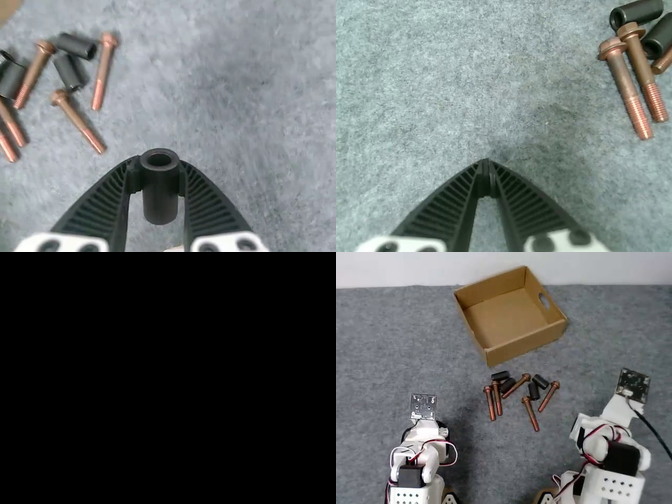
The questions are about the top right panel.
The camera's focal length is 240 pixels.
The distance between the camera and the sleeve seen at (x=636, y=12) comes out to 17.6 cm.
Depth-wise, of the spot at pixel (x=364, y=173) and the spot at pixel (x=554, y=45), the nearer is the spot at pixel (x=364, y=173).
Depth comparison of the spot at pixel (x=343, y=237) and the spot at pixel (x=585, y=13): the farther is the spot at pixel (x=585, y=13).
